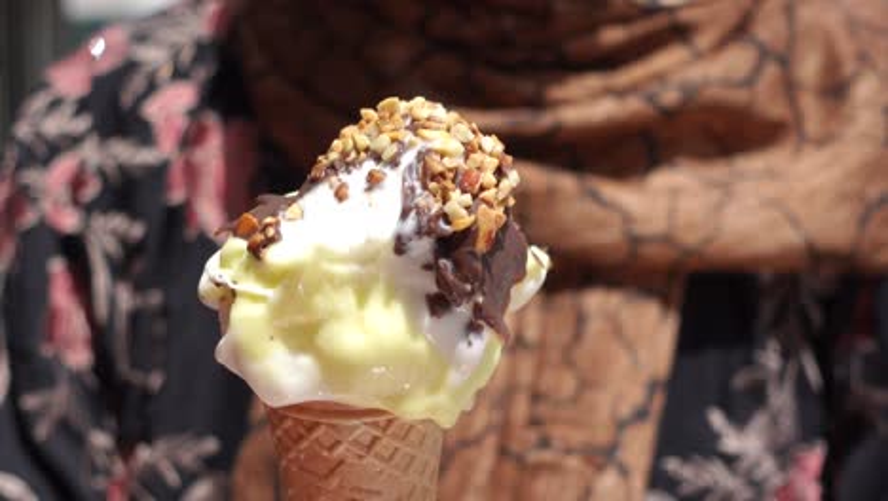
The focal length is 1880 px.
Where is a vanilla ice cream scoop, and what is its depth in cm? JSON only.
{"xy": [378, 270], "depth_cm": 48.0}
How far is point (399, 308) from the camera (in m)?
0.48
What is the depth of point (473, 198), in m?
0.48
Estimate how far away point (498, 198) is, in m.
0.49
